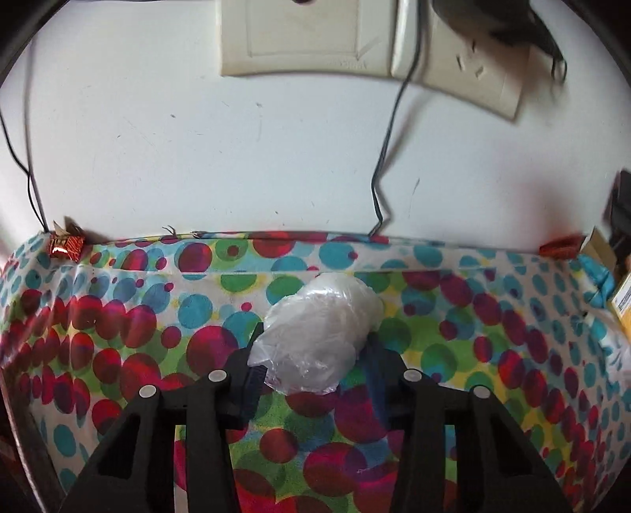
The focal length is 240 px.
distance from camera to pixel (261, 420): 102 mm
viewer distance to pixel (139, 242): 175 mm
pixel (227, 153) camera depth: 131 mm
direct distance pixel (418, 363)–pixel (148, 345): 164 mm
